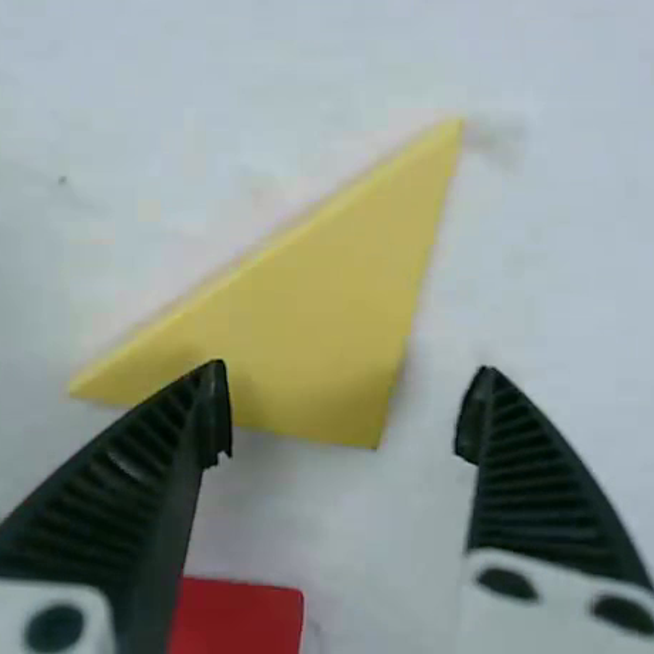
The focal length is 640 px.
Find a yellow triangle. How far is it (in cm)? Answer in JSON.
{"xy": [307, 320], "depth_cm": 13.5}
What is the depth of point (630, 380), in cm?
13.3
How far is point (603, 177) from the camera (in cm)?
12.2
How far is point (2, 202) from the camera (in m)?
0.133
